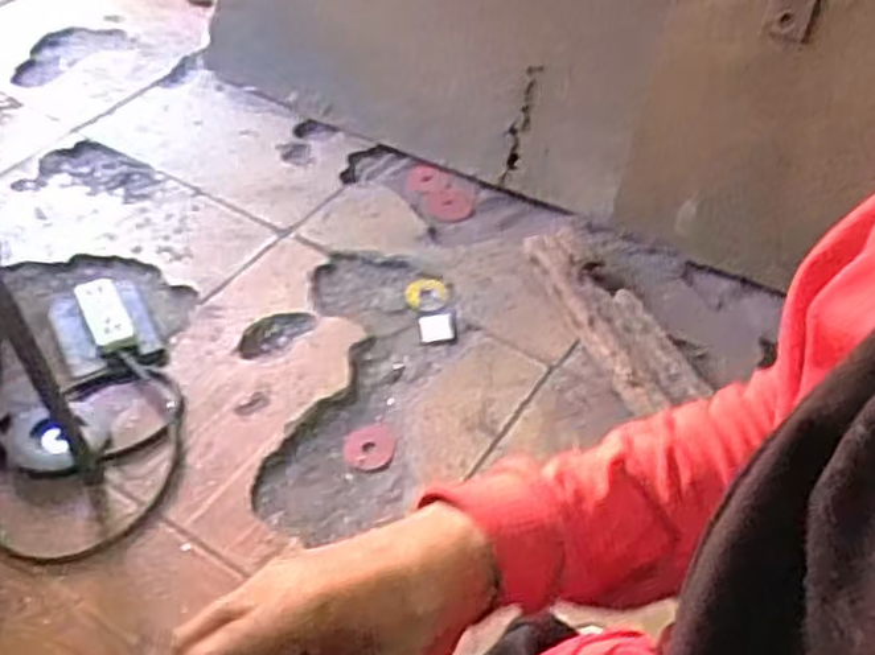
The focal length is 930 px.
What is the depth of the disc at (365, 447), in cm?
96.0
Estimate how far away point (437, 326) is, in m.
1.058
